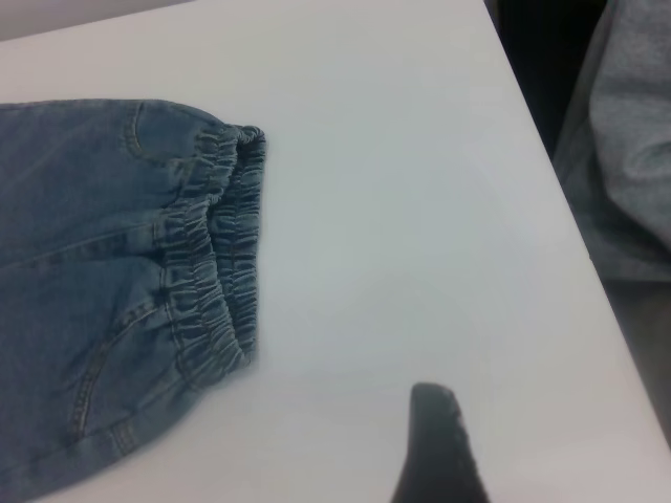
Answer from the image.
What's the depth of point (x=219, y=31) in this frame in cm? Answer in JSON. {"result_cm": 63.4}
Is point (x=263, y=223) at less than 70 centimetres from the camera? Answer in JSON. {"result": true}
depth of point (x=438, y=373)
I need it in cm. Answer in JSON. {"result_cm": 42.0}
